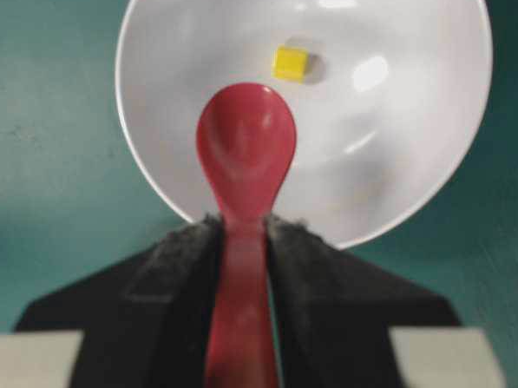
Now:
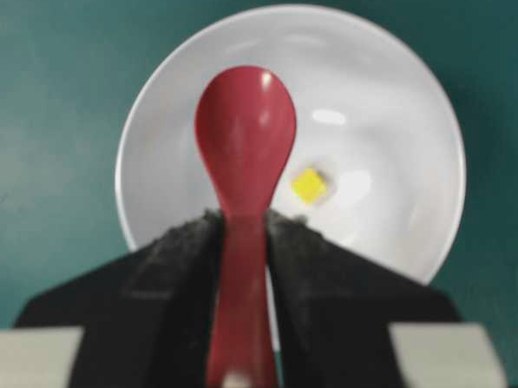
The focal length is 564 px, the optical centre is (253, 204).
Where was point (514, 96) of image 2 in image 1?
out of view
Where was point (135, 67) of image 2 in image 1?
out of view
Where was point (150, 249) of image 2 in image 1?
on the gripper
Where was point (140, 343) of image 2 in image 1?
on the gripper
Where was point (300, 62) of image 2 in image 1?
out of view
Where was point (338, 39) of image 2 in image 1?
out of view
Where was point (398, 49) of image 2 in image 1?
out of view
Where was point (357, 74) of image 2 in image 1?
out of view
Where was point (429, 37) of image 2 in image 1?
out of view
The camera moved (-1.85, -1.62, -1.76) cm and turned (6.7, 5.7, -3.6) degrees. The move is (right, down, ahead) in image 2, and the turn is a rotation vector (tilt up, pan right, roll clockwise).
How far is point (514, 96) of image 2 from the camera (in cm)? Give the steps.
Same point in image 1: out of view, so can't triangulate
Depth by eye ~ 29.7 cm
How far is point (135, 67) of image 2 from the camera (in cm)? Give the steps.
Same point in image 1: out of view, so can't triangulate
Depth by eye ~ 34.1 cm
